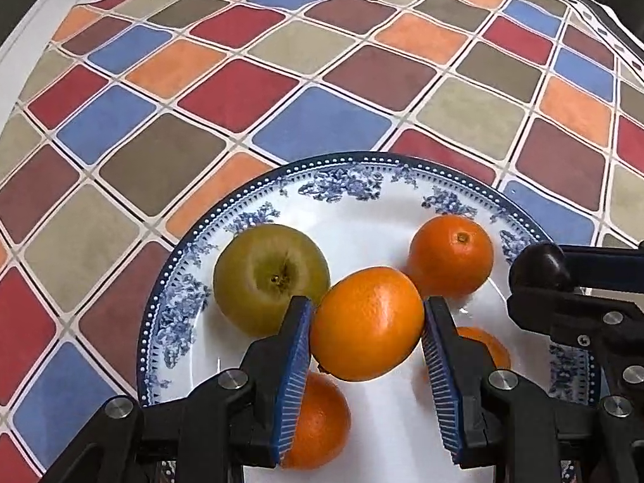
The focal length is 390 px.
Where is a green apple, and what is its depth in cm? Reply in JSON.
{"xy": [268, 265], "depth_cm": 14.1}
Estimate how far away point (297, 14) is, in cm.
32.6
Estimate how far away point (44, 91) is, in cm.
25.2
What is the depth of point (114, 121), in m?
0.236
